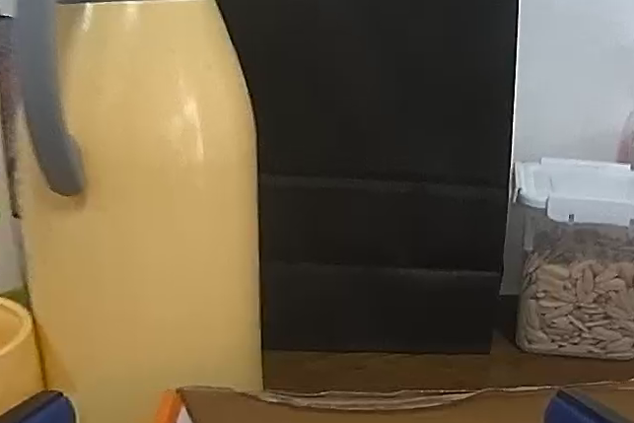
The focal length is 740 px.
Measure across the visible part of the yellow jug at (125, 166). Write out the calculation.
Physical size ≈ 13.2 cm
Edge pixels: (17, 169), (256, 163)
Size in pixels = √((256 − 17)² + (169 − 163)²) = 239 px
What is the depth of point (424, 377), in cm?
50.8
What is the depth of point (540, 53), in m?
0.58
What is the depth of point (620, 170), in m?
0.56
